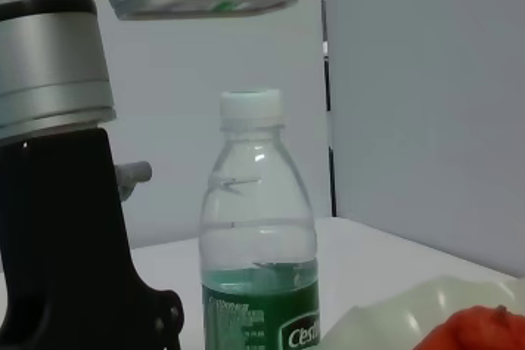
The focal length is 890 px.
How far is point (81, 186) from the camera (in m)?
0.342
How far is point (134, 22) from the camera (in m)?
0.854
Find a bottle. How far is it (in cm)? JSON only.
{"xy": [257, 222], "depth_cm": 43.6}
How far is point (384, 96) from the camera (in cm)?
85.1
